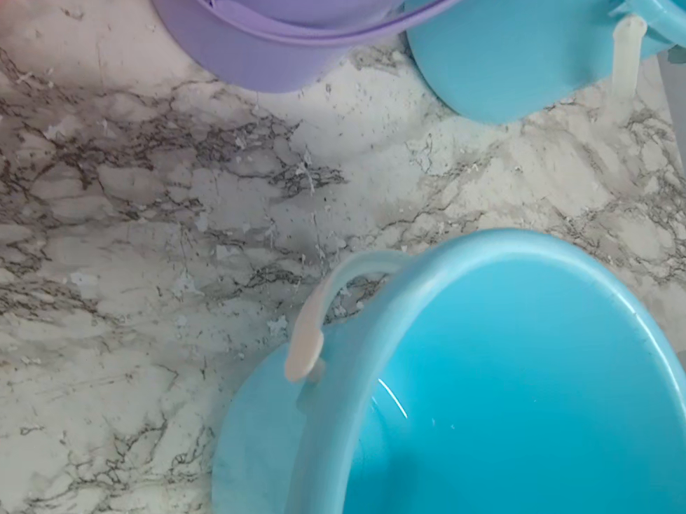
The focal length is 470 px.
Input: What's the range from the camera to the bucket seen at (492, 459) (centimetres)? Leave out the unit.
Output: 28.4
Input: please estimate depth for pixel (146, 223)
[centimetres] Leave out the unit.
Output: 28.5
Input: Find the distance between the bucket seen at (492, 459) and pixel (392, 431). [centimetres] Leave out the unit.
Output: 6.7
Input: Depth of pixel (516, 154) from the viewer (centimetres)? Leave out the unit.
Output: 49.8
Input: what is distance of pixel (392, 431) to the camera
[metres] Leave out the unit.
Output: 0.323
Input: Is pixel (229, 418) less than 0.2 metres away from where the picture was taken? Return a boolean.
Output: False
